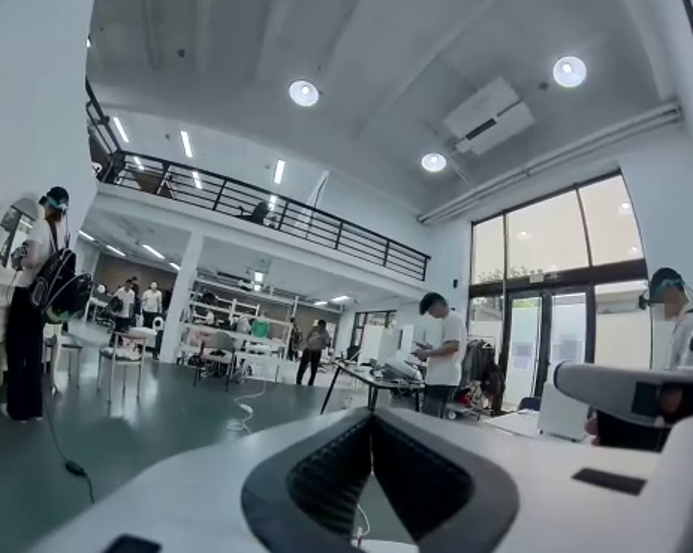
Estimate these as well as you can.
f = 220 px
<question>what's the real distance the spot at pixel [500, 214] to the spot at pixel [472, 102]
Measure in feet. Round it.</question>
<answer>8 ft</answer>
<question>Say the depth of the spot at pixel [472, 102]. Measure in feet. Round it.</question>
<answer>10 ft</answer>
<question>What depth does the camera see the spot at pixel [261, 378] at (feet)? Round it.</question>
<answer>13 ft</answer>
